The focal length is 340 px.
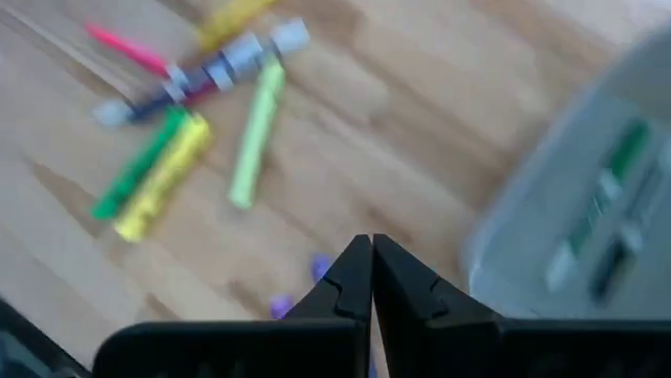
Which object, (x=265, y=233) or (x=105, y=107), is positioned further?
(x=105, y=107)

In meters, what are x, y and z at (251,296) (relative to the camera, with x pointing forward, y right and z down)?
(0.289, -0.078, 0.091)

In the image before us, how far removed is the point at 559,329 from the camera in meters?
0.035

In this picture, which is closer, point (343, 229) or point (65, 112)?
point (343, 229)

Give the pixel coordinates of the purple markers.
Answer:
(318, 268)

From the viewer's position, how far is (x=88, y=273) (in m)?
0.311

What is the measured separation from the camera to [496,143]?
0.265 meters

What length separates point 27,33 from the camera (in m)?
0.328

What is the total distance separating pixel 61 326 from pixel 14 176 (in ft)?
0.495

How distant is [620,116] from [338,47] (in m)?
0.222

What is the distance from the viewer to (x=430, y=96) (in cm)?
27.3

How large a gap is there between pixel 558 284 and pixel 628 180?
0.092m

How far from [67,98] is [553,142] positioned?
43.0 cm

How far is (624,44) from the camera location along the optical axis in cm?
25.4

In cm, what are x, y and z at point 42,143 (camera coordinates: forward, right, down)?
(32.2, -28.8, -4.5)

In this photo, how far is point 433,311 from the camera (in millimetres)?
60

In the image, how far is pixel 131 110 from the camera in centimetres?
30.1
